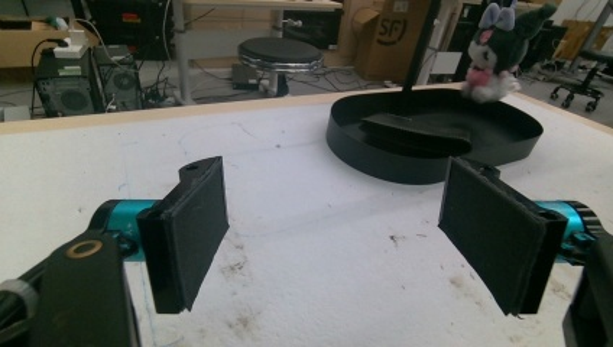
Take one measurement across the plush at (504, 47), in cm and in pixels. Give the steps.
Actual size ≈ 6.6 cm
Endpoints: (476, 35), (522, 56)
Size in the image = √((522 - 476)² + (56 - 35)²) = 51 px
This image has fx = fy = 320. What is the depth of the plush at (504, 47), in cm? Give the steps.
Depth = focal length × actual size / size in the image = 320 × 6.6 / 51 = 41.4 cm
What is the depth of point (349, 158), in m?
0.314
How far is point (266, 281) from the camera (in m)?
0.197
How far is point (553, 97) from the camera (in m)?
2.937
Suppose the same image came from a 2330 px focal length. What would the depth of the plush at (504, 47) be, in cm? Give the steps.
Depth = focal length × actual size / size in the image = 2330 × 6.6 / 51 = 301.5 cm
